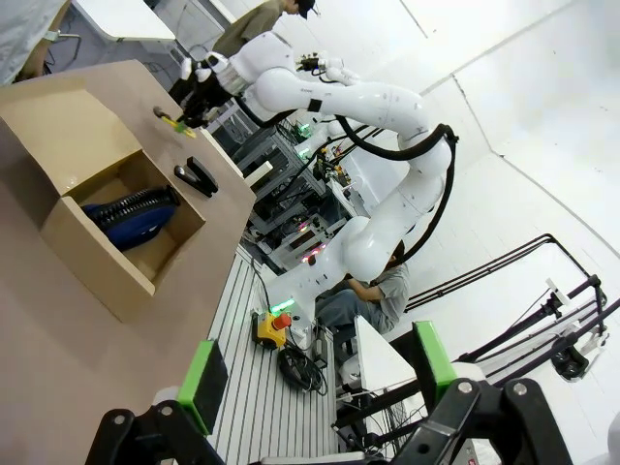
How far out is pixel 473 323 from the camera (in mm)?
2577

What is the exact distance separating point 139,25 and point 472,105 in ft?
13.373

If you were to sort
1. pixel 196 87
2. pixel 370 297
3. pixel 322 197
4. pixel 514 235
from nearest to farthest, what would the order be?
pixel 196 87 → pixel 370 297 → pixel 322 197 → pixel 514 235

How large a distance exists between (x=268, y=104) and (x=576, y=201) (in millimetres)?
3361

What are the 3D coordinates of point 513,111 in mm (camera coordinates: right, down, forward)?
(2726, -1691, 3939)

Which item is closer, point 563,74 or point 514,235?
point 514,235

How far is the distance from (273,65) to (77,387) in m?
0.739

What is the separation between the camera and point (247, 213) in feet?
3.261

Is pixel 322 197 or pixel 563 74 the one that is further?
pixel 563 74

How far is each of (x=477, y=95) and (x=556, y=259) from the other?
2.443m

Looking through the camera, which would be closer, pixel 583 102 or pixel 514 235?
pixel 514 235

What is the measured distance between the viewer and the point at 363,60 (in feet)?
12.089

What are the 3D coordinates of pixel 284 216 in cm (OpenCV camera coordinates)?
(-20.5, -17.2, 277.6)

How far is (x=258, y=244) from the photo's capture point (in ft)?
9.173

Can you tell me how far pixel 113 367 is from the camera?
394 mm

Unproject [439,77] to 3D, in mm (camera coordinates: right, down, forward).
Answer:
(1561, -1937, 3747)

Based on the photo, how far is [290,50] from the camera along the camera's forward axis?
0.740m

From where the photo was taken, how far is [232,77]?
75.3cm

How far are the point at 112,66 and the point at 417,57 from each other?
379.5 cm

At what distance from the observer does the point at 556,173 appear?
3155 mm

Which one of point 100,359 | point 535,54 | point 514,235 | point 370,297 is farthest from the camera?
point 535,54

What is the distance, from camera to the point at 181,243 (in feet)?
2.116

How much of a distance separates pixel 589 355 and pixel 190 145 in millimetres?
1405
